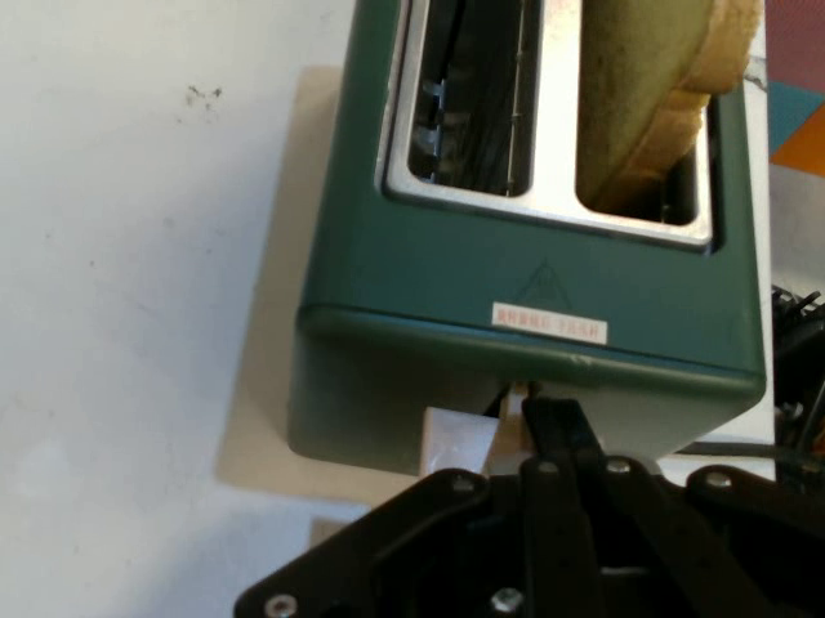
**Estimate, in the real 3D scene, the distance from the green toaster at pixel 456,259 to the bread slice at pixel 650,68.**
8.7 centimetres

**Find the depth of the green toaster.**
20.3 centimetres

